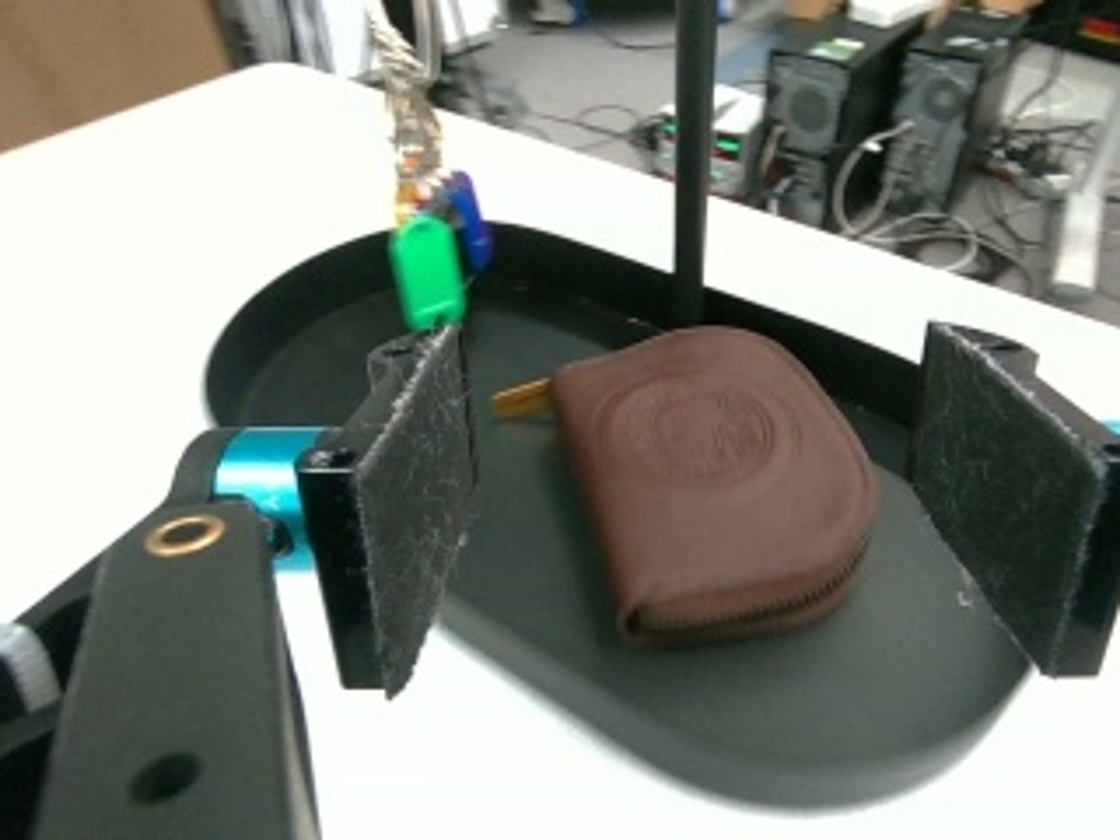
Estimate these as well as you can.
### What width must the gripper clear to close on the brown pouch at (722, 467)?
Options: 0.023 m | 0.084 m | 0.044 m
0.084 m

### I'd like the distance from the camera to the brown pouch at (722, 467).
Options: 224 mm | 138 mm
224 mm

